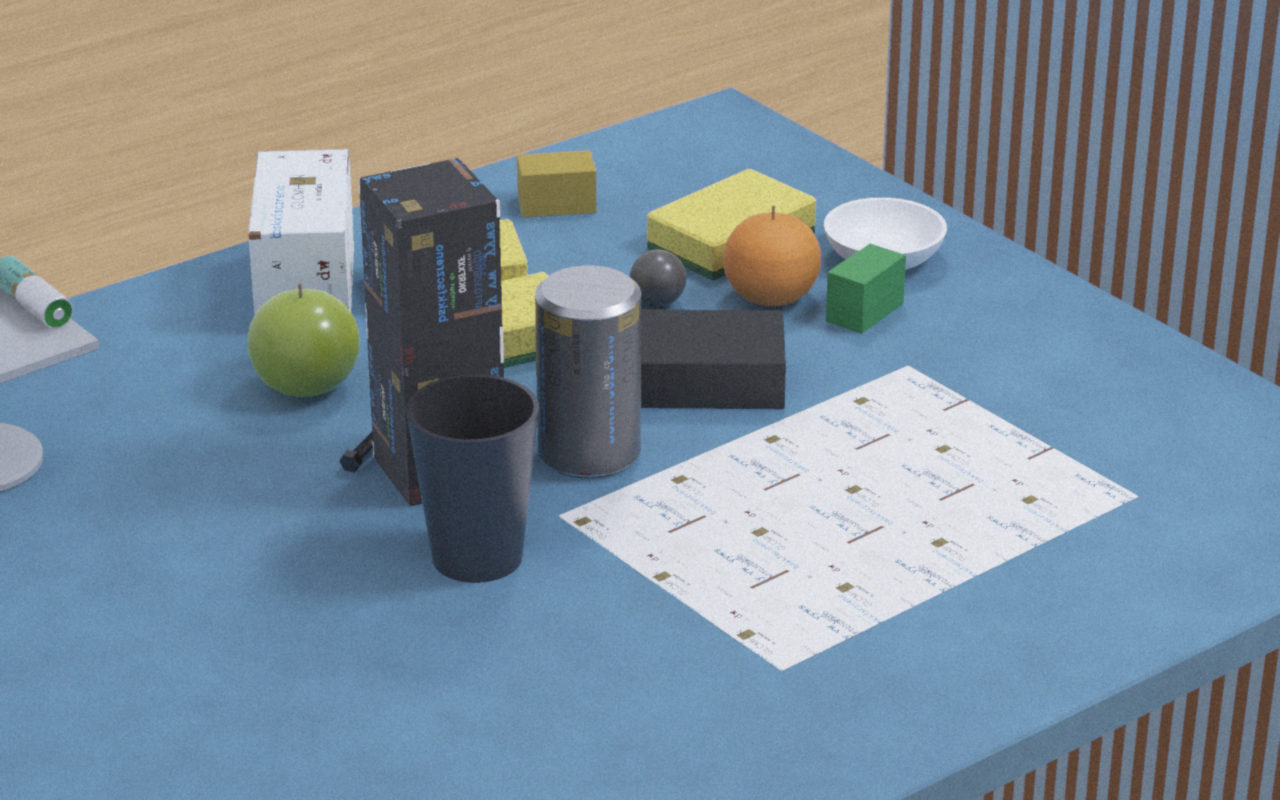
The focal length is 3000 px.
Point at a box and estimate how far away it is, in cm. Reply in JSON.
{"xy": [713, 359], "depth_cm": 196.2}
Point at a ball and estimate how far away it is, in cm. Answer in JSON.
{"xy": [659, 277], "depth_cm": 207.0}
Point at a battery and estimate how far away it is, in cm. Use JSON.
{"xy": [34, 293], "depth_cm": 185.9}
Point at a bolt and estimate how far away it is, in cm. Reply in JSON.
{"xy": [356, 455], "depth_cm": 190.4}
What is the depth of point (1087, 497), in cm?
188.3
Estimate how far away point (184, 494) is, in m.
1.886
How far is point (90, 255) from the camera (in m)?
3.893
